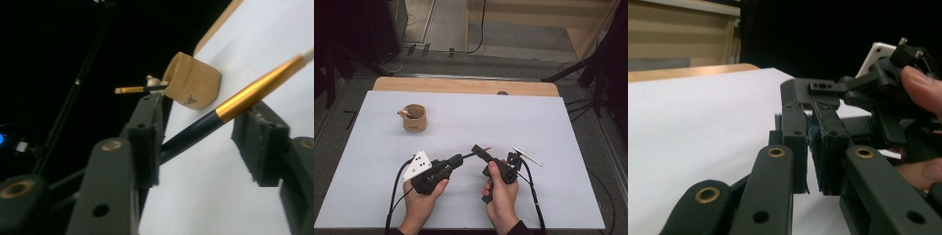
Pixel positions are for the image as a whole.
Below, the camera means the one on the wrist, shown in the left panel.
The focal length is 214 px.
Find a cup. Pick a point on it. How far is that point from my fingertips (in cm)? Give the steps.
Where the fingertips would meet: pixel (200, 129), depth ≈ 11.2 cm
Cup: pixel (192, 85), depth ≈ 31.9 cm
Forward = object depth − fingertip depth = 31.9 − 11.2 = 20.7 cm
Right of the fingertips ≈ 0.4 cm
Down from the fingertips ≈ -5.4 cm
Total distance = √(forward² + right² + down²) = √(20.7² + 0.4² + (-5.4)²) = 21.4 cm
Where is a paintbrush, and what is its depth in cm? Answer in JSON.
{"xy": [262, 82], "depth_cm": 9.2}
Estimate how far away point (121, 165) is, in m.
0.065
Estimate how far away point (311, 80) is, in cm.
17.5
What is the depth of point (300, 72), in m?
0.189
